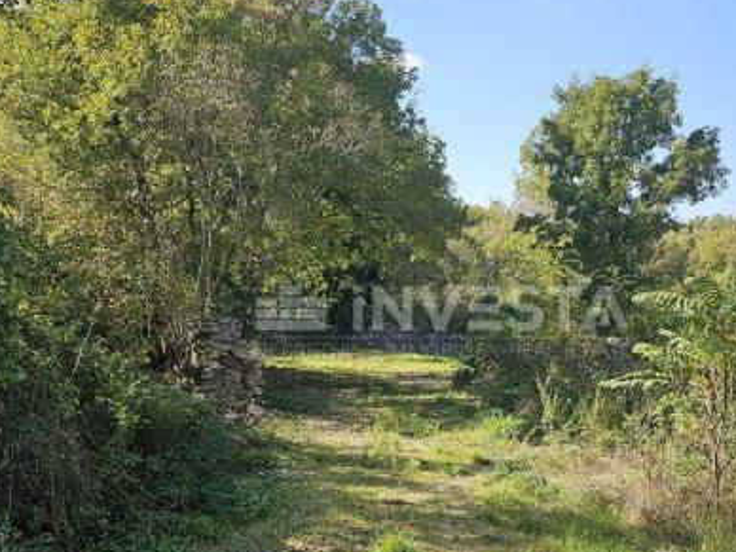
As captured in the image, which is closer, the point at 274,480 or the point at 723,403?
the point at 723,403

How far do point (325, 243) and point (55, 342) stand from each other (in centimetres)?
921

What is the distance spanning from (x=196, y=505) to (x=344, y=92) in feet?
26.7

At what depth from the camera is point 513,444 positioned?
357 inches

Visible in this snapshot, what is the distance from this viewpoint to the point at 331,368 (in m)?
17.1

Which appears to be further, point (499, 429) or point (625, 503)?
point (499, 429)

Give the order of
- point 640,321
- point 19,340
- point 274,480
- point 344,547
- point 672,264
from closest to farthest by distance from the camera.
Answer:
point 19,340 < point 344,547 < point 274,480 < point 640,321 < point 672,264

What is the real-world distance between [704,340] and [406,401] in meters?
7.65

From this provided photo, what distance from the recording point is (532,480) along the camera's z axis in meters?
7.26

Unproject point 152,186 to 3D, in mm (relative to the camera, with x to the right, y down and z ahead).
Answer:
(-3224, -1326, 10831)

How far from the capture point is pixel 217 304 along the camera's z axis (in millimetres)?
10989

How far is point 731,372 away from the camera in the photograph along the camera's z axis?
5979 mm

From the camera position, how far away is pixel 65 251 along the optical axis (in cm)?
860

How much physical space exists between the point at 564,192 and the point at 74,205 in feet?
57.3

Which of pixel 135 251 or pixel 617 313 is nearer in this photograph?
pixel 135 251

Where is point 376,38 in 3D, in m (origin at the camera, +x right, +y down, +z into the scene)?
(0.31, -6.60, 19.51)

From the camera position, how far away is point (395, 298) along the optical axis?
26.0 metres

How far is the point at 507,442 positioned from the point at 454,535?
11.3 feet

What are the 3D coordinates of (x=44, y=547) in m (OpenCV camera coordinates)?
(-2.20, 1.87, 4.79)

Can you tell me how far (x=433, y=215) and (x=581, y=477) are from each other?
10.8m

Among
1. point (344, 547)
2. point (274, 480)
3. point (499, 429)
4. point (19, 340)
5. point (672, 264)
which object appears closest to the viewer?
point (19, 340)

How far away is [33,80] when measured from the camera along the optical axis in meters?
10.7

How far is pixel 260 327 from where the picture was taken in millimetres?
17333
